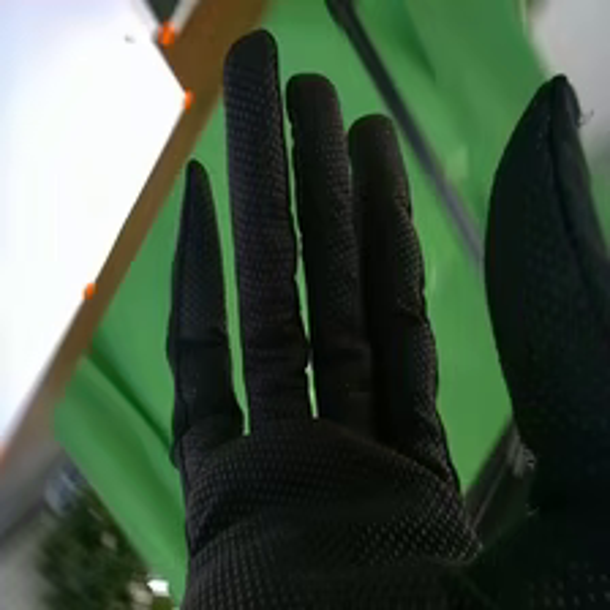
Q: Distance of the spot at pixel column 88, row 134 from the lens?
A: around 0.231 m
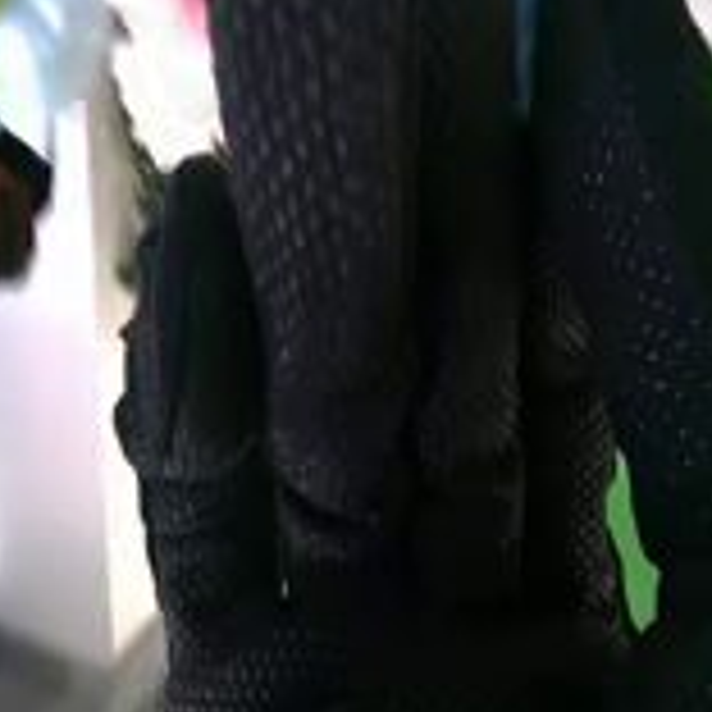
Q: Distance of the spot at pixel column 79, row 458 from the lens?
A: around 3.073 m
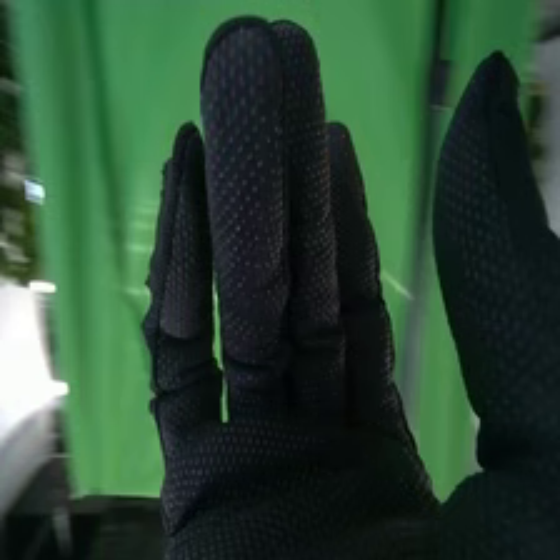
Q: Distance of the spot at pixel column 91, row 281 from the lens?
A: around 1.152 m
